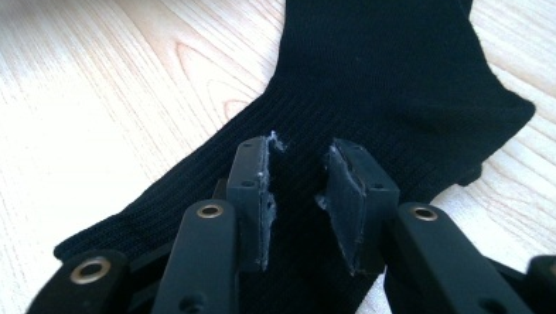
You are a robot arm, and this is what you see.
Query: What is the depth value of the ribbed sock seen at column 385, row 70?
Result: 13.2 cm
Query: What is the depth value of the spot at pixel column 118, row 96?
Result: 13.7 cm
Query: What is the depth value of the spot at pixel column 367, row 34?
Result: 14.6 cm
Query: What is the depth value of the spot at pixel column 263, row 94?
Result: 12.8 cm
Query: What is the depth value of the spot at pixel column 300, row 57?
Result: 13.8 cm
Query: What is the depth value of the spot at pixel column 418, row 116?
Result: 11.2 cm
